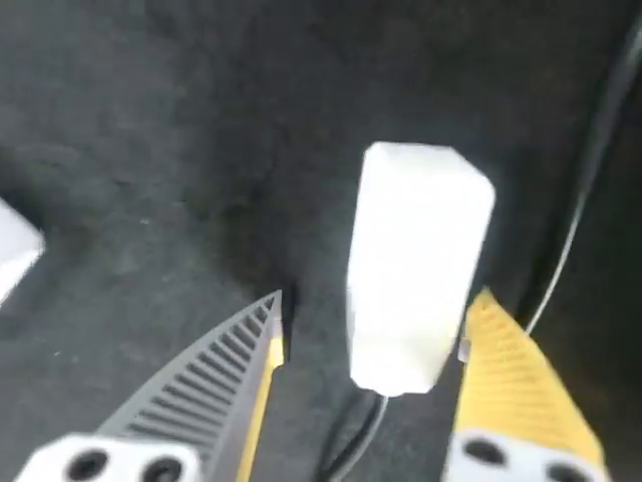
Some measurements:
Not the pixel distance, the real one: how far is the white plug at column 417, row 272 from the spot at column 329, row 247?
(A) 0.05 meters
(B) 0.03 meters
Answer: (B) 0.03 meters
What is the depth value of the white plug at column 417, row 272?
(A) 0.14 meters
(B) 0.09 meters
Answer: (B) 0.09 meters
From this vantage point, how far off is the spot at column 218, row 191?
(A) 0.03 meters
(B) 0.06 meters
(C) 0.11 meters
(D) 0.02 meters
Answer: (C) 0.11 meters
